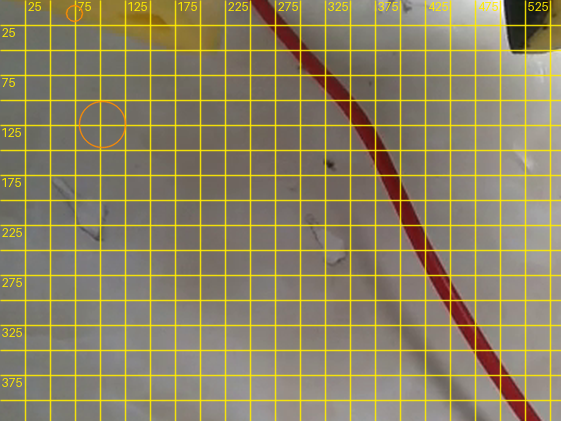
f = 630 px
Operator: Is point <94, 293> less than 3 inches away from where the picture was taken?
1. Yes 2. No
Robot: 2. No
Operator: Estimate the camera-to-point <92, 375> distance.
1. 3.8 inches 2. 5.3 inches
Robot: 2. 5.3 inches
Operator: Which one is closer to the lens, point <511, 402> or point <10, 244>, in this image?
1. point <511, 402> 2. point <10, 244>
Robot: 1. point <511, 402>
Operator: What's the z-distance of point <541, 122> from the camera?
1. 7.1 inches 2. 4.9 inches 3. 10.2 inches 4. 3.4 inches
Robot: 2. 4.9 inches
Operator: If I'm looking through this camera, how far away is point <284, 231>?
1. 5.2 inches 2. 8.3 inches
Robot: 1. 5.2 inches
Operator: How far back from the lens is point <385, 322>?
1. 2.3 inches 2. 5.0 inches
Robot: 2. 5.0 inches
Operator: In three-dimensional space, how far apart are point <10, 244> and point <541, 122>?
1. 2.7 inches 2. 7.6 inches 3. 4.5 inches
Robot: 3. 4.5 inches
